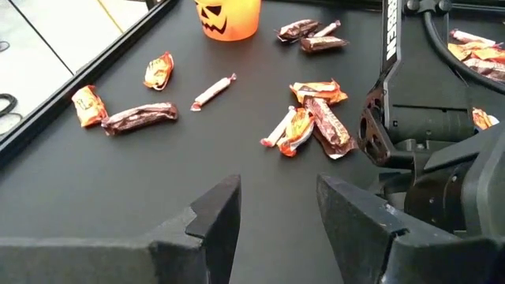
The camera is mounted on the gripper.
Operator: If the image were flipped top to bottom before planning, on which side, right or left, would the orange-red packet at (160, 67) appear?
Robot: Left.
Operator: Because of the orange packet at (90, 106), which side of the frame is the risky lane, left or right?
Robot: Left.
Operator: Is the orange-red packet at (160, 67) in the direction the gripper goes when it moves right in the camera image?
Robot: No.
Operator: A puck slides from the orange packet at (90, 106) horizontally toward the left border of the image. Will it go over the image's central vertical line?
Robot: No.
